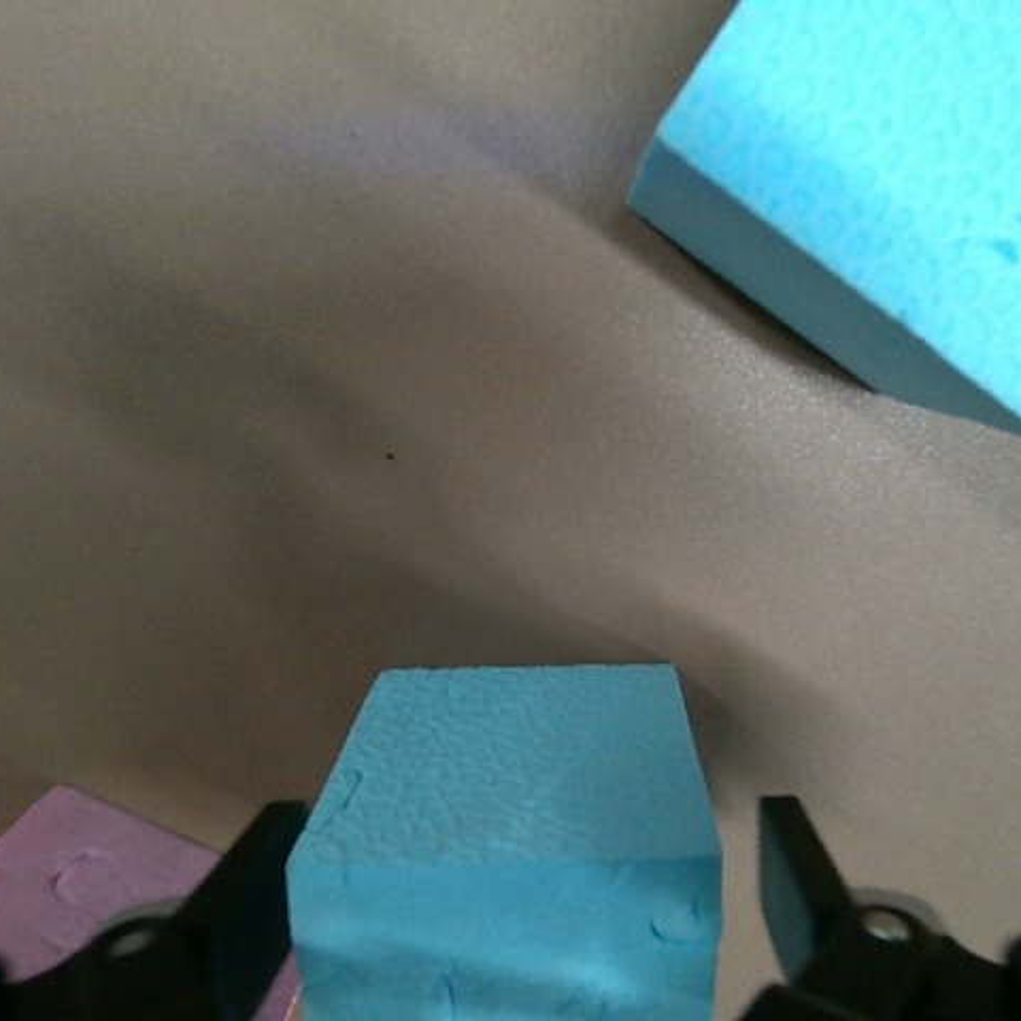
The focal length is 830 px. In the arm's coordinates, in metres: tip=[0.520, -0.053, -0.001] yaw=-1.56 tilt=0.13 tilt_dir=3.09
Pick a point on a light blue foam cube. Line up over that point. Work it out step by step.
Light blue foam cube: pixel (511, 851)
Going straight down, the gripper lands at: (537, 798)
Gap right in the picture ~ 0.001 m
Gap up in the picture ~ 0.028 m (measured parallel to the ground, though from here the point appears below the landing spot)
Picture right, in the arm's axes = (cos(yaw), sin(yaw)) = (cos(-1.56), sin(-1.56)) = (0.011, -1.000)
Picture up, in the arm's axes = (-sin(yaw), cos(yaw)) = (1.000, 0.011)
Move = gap right * picture right + gap up * picture up = 0.001 * (0.011, -1.000) + 0.028 * (1.000, 0.011) = (0.028, -0.001) m
Target = tip + move = (0.520, -0.053) + (0.028, -0.001) = (0.548, -0.054) m
Length of the move = sqrt(0.028**2 + (-0.001)**2) = 0.028 m
Lined up already (within 0.02 m)? 0.028 >= 0.02, so no
